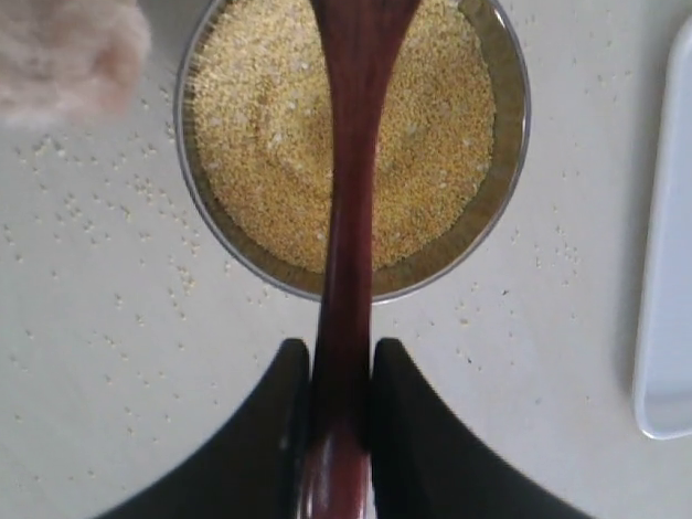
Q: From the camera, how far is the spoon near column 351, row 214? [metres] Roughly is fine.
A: 0.11 metres
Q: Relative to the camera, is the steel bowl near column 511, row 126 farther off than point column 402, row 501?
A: Yes
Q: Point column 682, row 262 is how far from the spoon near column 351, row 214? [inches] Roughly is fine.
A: 12 inches
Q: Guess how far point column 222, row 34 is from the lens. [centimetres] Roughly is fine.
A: 19 centimetres
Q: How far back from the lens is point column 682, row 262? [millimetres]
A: 334 millimetres
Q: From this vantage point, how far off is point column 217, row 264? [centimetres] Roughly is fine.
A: 27 centimetres
